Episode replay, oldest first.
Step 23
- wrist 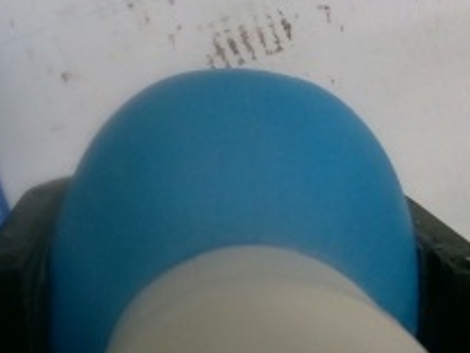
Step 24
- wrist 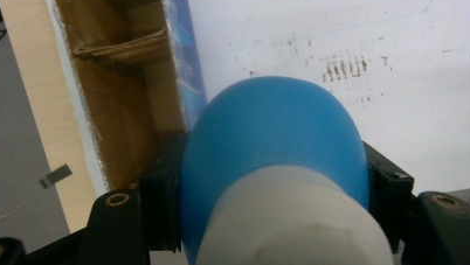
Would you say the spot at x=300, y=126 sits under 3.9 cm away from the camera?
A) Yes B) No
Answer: B) No
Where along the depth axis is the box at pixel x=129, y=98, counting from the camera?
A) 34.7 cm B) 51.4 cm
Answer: A) 34.7 cm
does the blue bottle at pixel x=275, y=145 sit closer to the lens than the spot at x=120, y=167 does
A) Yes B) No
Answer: A) Yes
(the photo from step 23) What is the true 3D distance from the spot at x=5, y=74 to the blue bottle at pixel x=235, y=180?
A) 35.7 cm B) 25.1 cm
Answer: A) 35.7 cm
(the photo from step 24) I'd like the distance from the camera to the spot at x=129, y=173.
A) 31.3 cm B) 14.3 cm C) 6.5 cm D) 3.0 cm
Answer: A) 31.3 cm
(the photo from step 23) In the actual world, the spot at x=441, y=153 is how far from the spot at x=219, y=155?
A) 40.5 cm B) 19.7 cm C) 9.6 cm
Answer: A) 40.5 cm
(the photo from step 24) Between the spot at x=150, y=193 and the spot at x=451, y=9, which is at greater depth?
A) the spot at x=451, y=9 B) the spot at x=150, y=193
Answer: A) the spot at x=451, y=9
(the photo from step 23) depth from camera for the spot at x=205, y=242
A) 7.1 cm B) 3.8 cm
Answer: A) 7.1 cm
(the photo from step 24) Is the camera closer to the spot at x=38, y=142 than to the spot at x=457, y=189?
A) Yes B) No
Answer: B) No
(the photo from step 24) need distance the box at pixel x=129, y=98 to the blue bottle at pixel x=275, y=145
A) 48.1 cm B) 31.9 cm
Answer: B) 31.9 cm
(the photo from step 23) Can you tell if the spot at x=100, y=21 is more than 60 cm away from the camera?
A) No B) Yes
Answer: A) No
